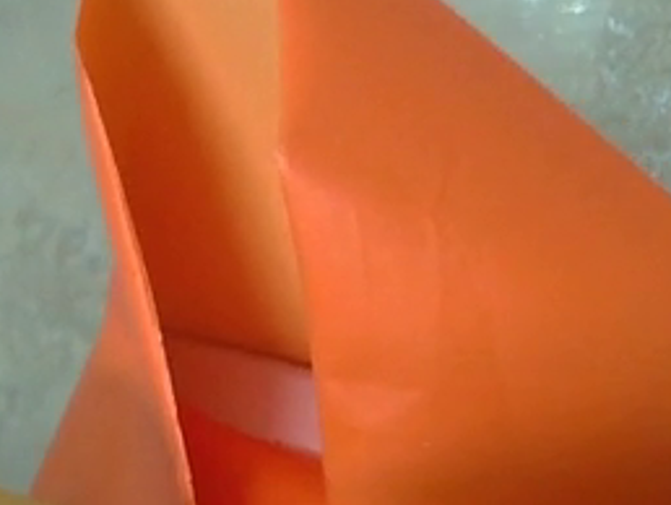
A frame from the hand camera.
I'd like the distance from the camera to the surface at (586,256). Answer in a sentence. Answer: The surface at (586,256) sits 85 mm from the camera.
How far does the camera sit from the surface at (544,313)? Answer in a sentence. Answer: The surface at (544,313) sits 84 mm from the camera.
How much distance separates the camera from the surface at (495,383)? Answer in a sentence. Answer: As far as I can tell, the surface at (495,383) is 85 mm from the camera.
For this image, is the surface at (594,178) less than 60 mm away from the camera? Return a boolean. Answer: false
How distant is the surface at (544,313) from the surface at (45,443)? Answer in a sentence. Answer: As the crow flies, the surface at (45,443) to the surface at (544,313) is 403 mm.
Which is farther out, the surface at (643,42) or the surface at (349,108)? Answer in a sentence. Answer: Comparing how far the surface at (643,42) and the surface at (349,108) are from the camera, the farther is the surface at (643,42).
how far is the surface at (586,256) from the surface at (594,178) in real life
Answer in a sentence. Answer: The segment joining the surface at (594,178) and the surface at (586,256) has a length of 7 mm.
Depth to the surface at (45,443), please. Answer in a sentence. Answer: The estimated depth of the surface at (45,443) from the camera is 453 mm.
